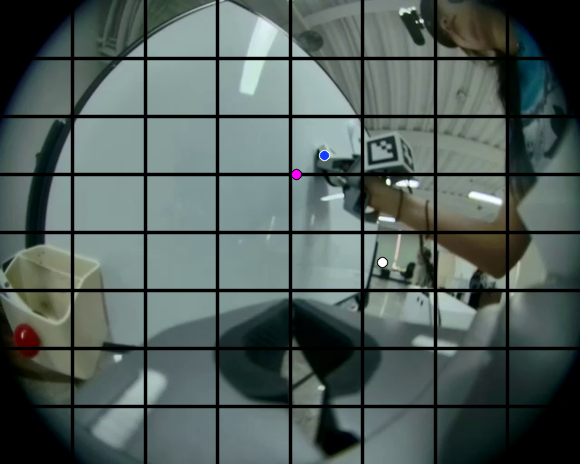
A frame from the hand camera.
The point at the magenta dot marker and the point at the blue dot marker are 90 millimetres apart.
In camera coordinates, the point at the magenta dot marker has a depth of 301 millimetres.
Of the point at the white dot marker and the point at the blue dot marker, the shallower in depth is the point at the blue dot marker.
